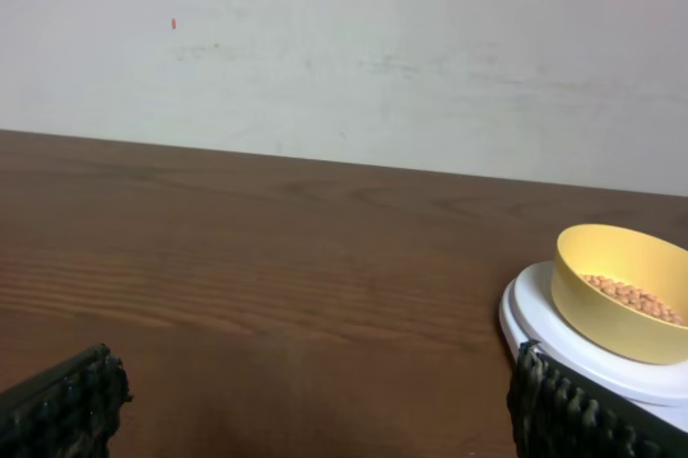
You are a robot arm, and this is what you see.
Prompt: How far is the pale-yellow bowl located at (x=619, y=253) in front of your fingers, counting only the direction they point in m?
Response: 0.226 m

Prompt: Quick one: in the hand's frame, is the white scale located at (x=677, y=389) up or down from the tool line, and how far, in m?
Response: 0.135 m down

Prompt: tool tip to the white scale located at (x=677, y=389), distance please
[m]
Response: 0.291 m

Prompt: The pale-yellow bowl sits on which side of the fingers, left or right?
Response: right

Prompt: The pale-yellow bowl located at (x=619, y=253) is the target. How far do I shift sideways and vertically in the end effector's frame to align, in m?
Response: 0.247 m right, 0.095 m down

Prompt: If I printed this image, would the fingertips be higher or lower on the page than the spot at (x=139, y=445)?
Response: higher

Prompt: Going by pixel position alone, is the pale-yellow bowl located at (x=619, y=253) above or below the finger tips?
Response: above

